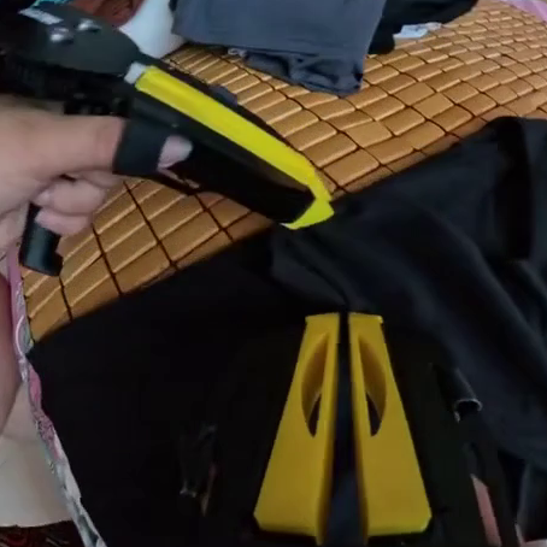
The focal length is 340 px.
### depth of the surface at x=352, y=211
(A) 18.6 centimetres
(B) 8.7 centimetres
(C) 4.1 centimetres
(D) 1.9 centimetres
(A) 18.6 centimetres

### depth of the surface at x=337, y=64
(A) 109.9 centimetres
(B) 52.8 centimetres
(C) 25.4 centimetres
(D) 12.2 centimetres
(C) 25.4 centimetres

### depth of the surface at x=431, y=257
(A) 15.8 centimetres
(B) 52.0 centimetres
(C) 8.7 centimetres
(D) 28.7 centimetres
(A) 15.8 centimetres

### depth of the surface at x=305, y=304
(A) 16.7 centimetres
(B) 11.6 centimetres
(A) 16.7 centimetres

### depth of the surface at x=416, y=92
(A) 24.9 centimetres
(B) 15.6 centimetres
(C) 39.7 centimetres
(A) 24.9 centimetres

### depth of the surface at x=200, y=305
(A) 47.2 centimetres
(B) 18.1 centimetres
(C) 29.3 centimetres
(B) 18.1 centimetres

